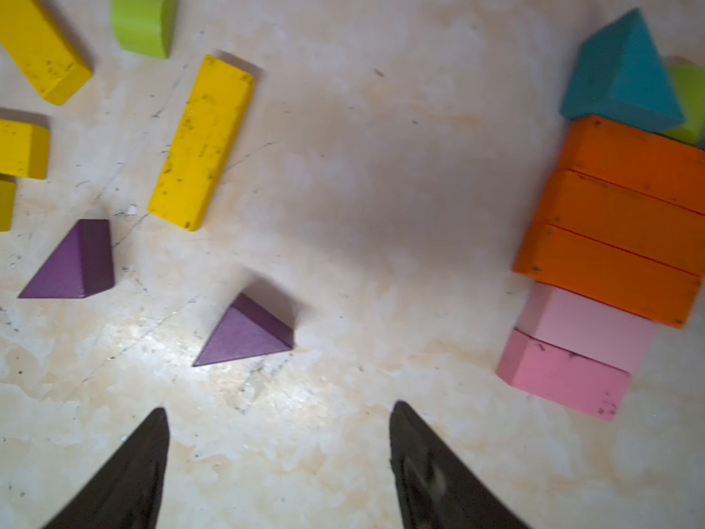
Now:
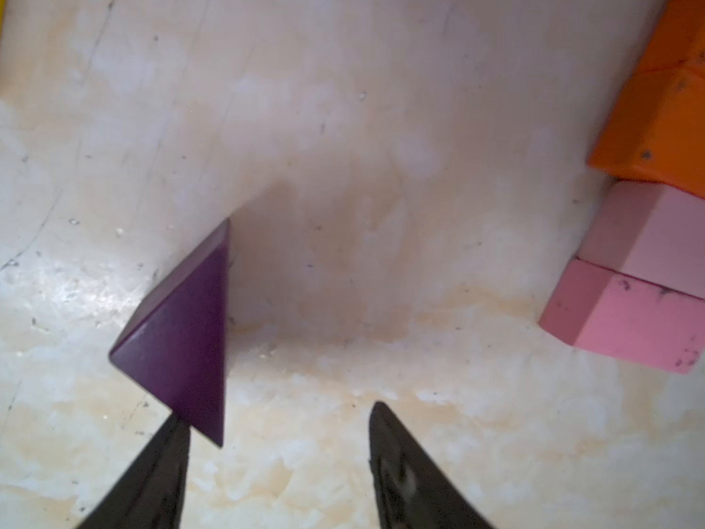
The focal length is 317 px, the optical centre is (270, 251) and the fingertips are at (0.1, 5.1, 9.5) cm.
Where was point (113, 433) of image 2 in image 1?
[222, 405]
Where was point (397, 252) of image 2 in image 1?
[393, 314]
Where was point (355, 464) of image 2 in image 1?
[370, 459]
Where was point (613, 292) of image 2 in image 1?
[532, 351]
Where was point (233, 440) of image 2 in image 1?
[290, 424]
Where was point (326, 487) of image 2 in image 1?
[348, 474]
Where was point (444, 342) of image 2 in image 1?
[427, 376]
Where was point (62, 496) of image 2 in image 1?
[187, 444]
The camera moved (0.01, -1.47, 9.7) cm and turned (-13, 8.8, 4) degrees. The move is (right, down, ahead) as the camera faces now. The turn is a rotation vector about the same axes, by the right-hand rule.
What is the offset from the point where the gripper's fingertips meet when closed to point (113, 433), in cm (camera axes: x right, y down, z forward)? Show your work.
Match in image 1: (222, 405)
Lens distortion: small
With the camera's turn undone = (222, 405) rotated by (13, -8.8, -4) degrees = (185, 331)
Disparity in y = 331 − 433 = -102 px
Pixels from centre = 331 − 251 = 80 px
Depth = (focal length × move down − pixels from centre × move ahead) / disparity = (317 × (-1.47) − 80 × 9.7) / (-102) = (-465.99 − 776) / (-102) = -1241.99 / (-102) = 12.2 cm
Right of the camera ≈ -6.1 cm
Down from the camera ≈ 6.5 cm
Offset = (right, down, depth) − fingertips = (-6.1, 6.5, 12.2) − (0.1, 5.1, 9.5) = (-6.2, 1.4, 2.7) cm
Is that point where the fingertips would close? no
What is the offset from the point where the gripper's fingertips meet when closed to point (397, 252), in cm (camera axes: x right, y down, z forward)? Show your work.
Match in image 1: (393, 314)
Lens distortion: small
With the camera's turn undone = (393, 314) rotated by (13, -8.8, -4) degrees = (340, 233)
Disparity in x = 340 − 397 = -57 px
Pixels from centre = 340 − 270 = 70 px
Depth = (focal length × move right − pixels from centre × move ahead) / disparity = (317 × 0.01 − 70 × 9.7) / (-57) = (3.17 − 679) / (-57) = -675.83 / (-57) = 11.9 cm
Right of the camera = (x − centre x) × depth / focal length = (397 − 270) × 11.9 / 317 = 4.8 cm
Down from the camera = (y − centre y) × depth / focal length = (252 − 251) × 11.9 / 317 = 0.0 cm
Offset = (right, down, depth) − fingertips = (4.8, 0.0, 11.9) − (0.1, 5.1, 9.5) = (4.7, -5.1, 2.4) cm
Is that point where the fingertips would close? no
